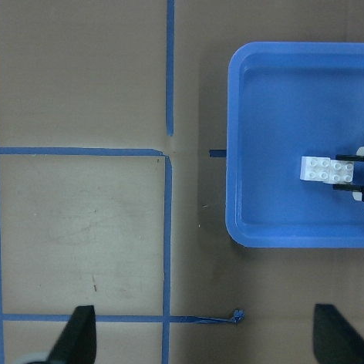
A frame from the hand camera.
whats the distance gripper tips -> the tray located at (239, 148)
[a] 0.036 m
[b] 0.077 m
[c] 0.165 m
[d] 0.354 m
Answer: [d]
